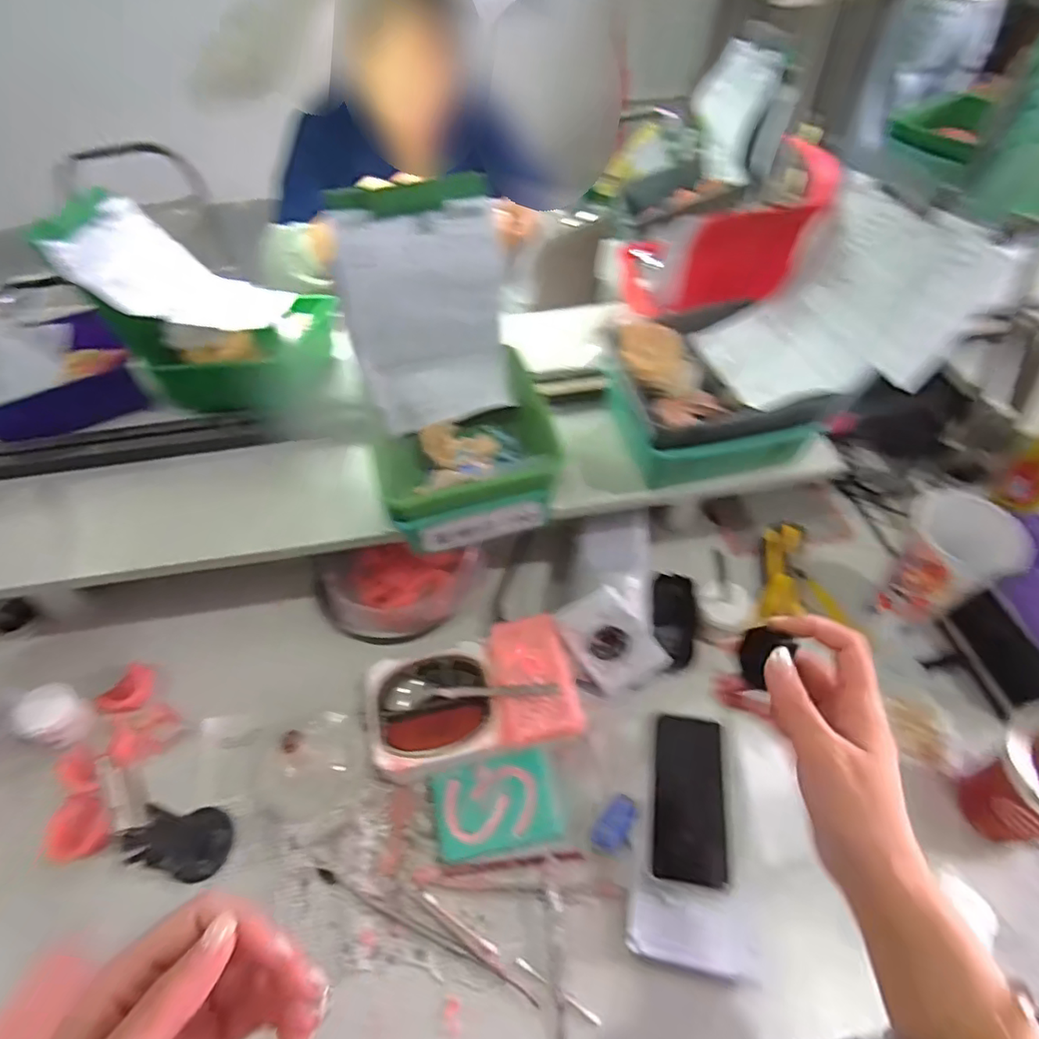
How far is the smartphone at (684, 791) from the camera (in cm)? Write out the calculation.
Edge pixels: (690, 717), (689, 885)
True size across the line of sight ≈ 15.2 cm
Size in pixels = √((690 - 689)² + (885 - 717)²) = 168 px
Focal length ≈ 580 px
Distance from the camera = focal length · true size / size in pixels = 580 · 15.2 / 168 = 52.5 cm
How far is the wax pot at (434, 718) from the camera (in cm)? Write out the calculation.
Edge pixels: (365, 728), (493, 703)
True size across the line of sight ≈ 12.5 cm
Size in pixels = √((493 - 365)² + (728 - 703)²) = 130 px
Distance from the camera = focal length · true size / size in pixels = 580 · 12.5 / 130 = 55.8 cm
